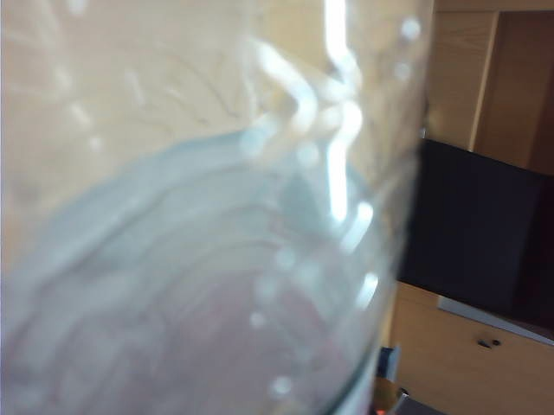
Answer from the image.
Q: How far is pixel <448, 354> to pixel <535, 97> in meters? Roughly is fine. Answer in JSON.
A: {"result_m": 1.0}
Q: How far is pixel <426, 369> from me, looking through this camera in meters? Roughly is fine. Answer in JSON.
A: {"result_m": 1.6}
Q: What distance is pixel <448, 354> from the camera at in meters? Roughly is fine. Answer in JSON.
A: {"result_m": 1.5}
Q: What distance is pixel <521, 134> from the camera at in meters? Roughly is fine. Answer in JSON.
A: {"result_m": 1.4}
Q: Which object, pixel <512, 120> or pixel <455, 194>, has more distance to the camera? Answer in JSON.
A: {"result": "pixel <512, 120>"}
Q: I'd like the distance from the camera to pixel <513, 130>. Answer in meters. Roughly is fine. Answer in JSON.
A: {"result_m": 1.4}
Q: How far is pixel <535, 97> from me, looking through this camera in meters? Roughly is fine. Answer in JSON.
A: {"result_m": 1.4}
